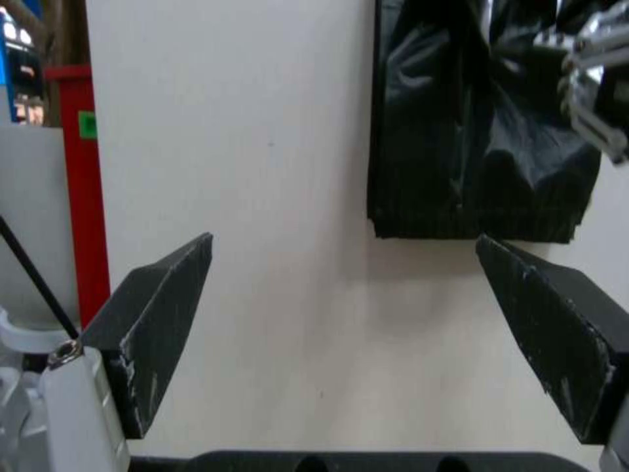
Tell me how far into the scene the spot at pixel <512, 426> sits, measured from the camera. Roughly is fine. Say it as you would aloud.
Fifty-seven centimetres
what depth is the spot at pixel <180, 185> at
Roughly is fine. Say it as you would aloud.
Fifty centimetres
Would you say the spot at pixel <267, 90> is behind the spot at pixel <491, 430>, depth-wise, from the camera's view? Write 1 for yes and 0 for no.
0
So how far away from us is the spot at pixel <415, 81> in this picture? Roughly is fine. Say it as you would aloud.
Forty-one centimetres
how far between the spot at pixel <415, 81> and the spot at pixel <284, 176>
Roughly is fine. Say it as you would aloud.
Twenty-one centimetres
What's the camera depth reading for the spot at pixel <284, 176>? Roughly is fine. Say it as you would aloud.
Fifty centimetres
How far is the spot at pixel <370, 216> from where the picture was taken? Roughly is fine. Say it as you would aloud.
Forty-seven centimetres
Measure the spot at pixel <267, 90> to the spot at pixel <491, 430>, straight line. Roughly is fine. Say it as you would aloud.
Fifty-eight centimetres
